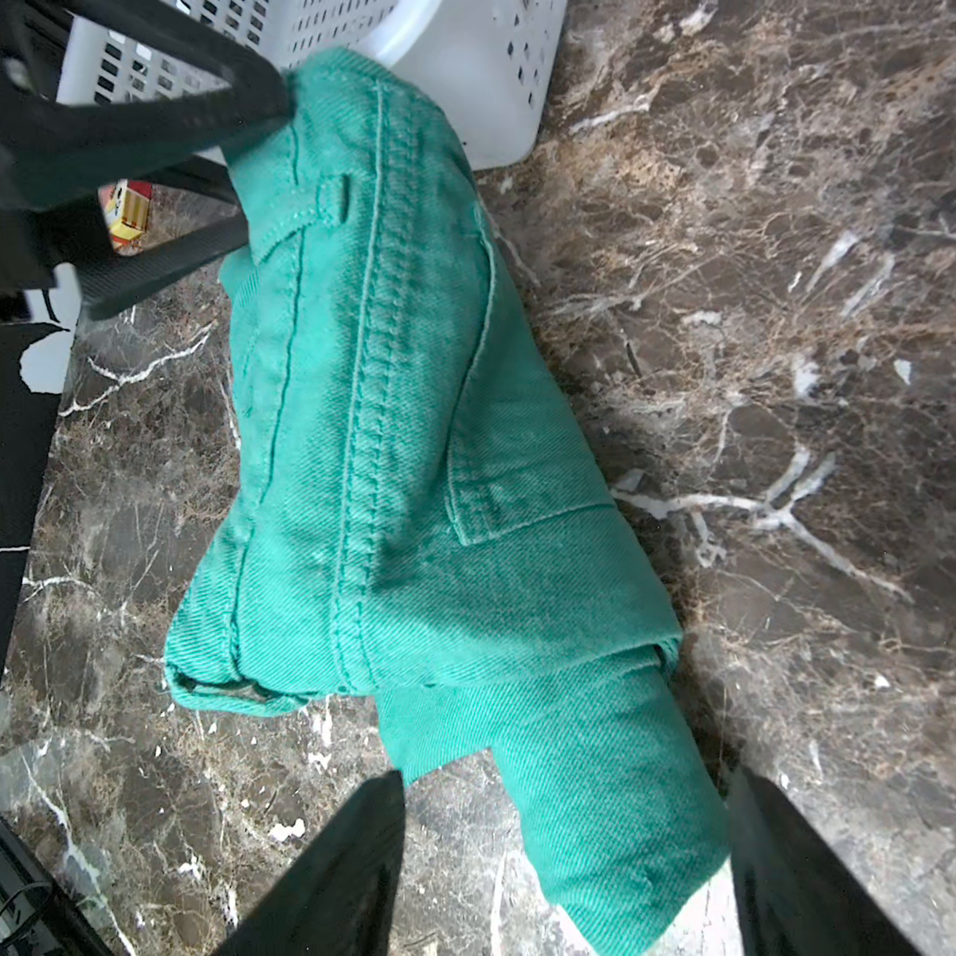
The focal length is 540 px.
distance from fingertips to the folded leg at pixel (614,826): 7 cm.
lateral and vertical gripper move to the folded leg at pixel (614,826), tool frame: Right by 2 cm, down by 6 cm.
